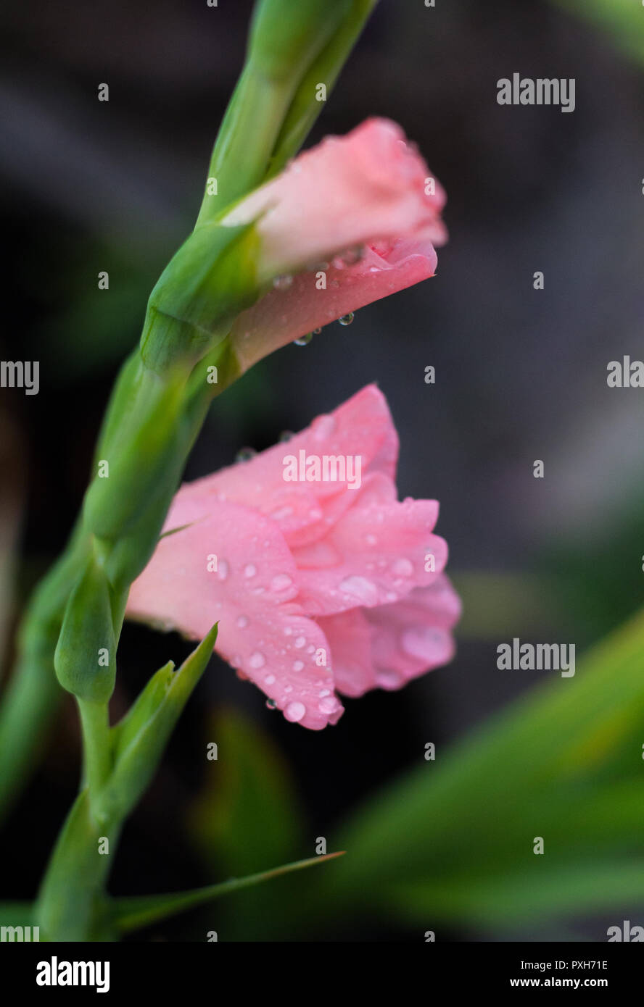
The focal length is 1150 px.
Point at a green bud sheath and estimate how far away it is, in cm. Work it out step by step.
Location: (88, 638)
Edges: (85, 699), (92, 555)
Size in the image = √((92 − 85)² + (699 − 555)²) = 144 px
Actual size ≈ 2.8 cm
Depth = focal length × actual size ÷ size in the image = 1150 × 2.8 ÷ 144 = 22.4 cm
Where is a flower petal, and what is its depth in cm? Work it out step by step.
Location: (299, 498)
Edges: (166, 529), (394, 429)
Size in the image = √((394 − 166)² + (529 − 429)²) = 249 px
Actual size ≈ 5.3 cm
Depth = focal length × actual size ÷ size in the image = 1150 × 5.3 ÷ 249 = 24.5 cm
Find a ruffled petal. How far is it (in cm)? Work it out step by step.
Location: (242, 606)
Edges: (175, 532), (339, 715)
Size in the image = √((339 − 175)² + (715 − 532)²) = 246 px
Actual size ≈ 5.0 cm
Depth = focal length × actual size ÷ size in the image = 1150 × 5.0 ÷ 246 = 23.4 cm
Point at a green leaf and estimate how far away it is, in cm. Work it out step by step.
Location: (198, 896)
Edges: (115, 918), (343, 852)
Size in the image = √((343 − 115)² + (918 − 852)²) = 237 px
Actual size ≈ 5.3 cm
Depth = focal length × actual size ÷ size in the image = 1150 × 5.3 ÷ 237 = 25.7 cm
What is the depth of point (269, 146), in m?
0.210
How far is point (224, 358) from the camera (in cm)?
22.5
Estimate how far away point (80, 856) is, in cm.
25.5
